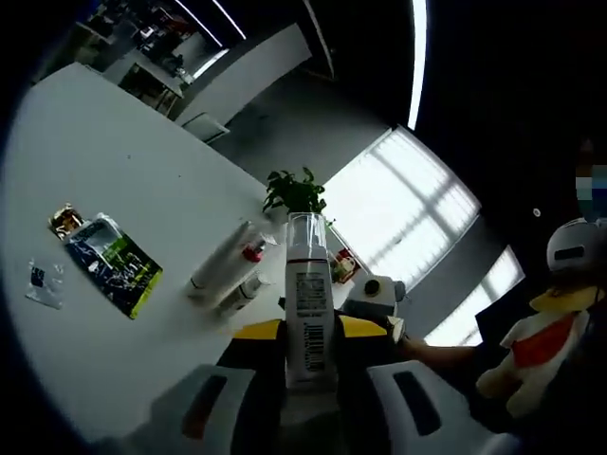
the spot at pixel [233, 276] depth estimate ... 32.5 cm.
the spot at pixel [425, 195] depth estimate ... 229.4 cm.
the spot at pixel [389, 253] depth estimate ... 236.3 cm.
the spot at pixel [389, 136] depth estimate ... 256.3 cm.
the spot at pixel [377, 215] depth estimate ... 247.8 cm.
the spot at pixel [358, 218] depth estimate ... 255.3 cm.
